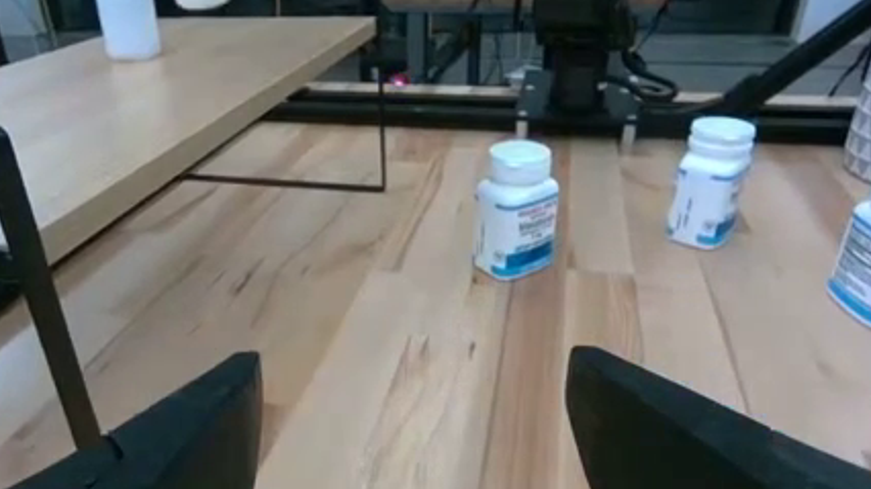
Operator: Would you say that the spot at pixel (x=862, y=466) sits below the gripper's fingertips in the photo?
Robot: Yes.
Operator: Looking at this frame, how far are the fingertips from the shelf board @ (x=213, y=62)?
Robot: 334 mm.
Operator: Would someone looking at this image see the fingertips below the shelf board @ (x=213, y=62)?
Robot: Yes.
